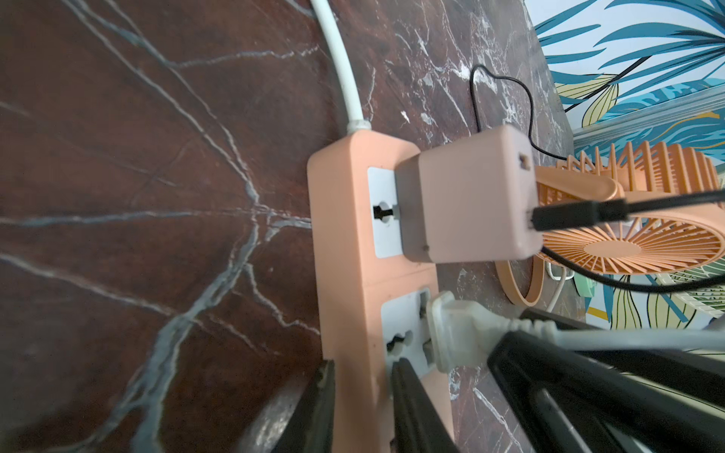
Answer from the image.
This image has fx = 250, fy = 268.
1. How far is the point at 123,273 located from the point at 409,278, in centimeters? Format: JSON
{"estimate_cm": 9.5}
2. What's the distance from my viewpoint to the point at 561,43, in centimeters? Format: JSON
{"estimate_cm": 52.3}
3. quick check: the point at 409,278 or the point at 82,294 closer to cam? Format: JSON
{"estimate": "point at 82,294"}
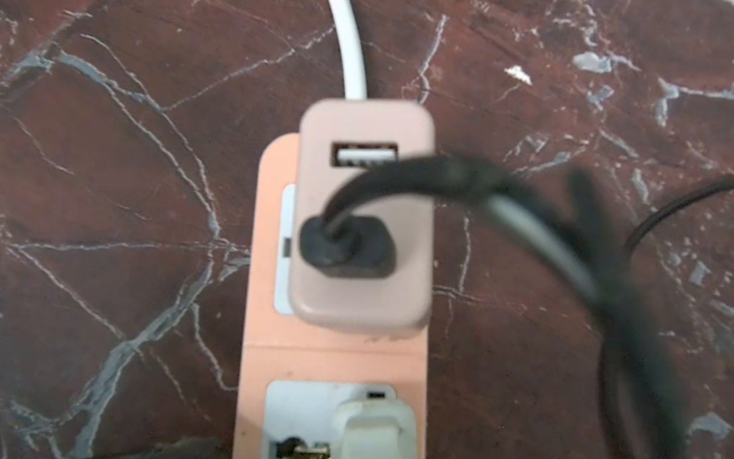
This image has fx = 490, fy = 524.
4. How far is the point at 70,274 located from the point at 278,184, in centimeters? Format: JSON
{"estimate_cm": 8.9}
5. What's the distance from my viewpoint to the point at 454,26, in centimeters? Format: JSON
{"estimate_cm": 17.6}
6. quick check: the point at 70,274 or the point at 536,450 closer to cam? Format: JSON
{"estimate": "point at 536,450"}
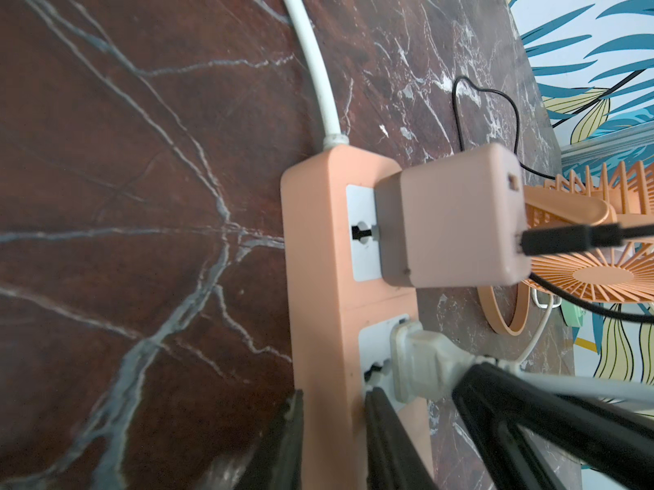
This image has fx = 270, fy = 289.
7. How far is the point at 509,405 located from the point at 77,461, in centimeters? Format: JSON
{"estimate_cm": 11.7}
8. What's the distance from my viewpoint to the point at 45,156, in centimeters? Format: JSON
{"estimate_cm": 7.1}
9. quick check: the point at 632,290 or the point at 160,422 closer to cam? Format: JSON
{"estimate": "point at 160,422"}
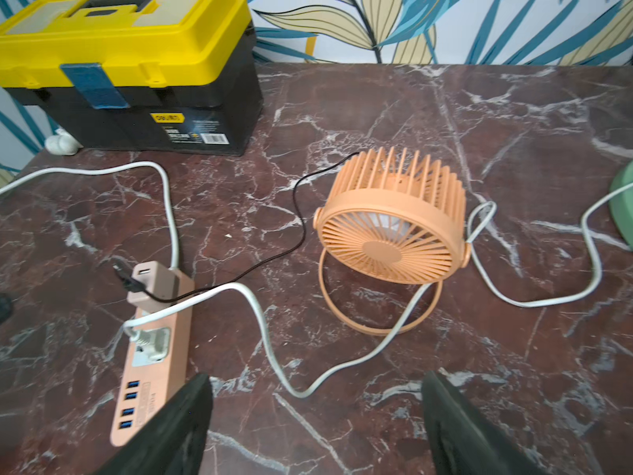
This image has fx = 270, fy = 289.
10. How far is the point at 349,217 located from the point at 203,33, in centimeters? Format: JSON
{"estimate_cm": 28.4}
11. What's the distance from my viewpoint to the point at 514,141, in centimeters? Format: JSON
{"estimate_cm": 39.5}
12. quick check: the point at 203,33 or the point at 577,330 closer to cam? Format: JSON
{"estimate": "point at 577,330"}
